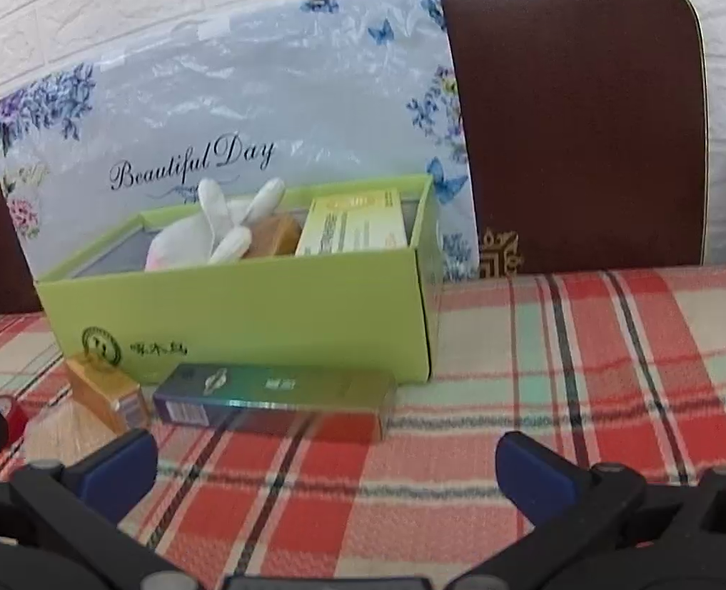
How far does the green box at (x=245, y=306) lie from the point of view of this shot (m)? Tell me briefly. Close to 0.303 meters.
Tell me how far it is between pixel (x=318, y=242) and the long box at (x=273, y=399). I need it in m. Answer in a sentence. I'd say 0.098 meters.
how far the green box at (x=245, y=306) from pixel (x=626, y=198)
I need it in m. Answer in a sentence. The distance is about 0.308 meters.
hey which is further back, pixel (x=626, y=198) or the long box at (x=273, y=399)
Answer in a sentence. Pixel (x=626, y=198) is more distant.
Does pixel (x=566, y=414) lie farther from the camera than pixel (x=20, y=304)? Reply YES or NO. NO
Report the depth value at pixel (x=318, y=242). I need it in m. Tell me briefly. Close to 0.320 meters.
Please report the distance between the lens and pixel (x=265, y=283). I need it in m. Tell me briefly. 0.293 meters.
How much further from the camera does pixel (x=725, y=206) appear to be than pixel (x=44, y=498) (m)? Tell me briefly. Looks like 0.322 meters.
